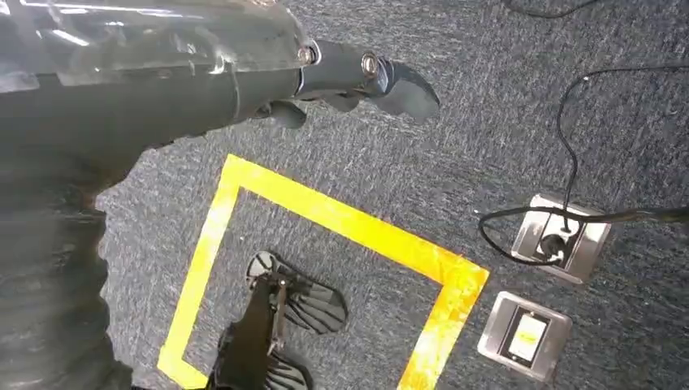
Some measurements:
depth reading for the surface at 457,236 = 62 cm
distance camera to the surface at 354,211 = 69 cm
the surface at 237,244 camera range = 80 cm
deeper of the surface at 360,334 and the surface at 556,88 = the surface at 360,334
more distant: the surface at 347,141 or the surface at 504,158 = the surface at 347,141
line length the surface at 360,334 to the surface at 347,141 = 38 cm
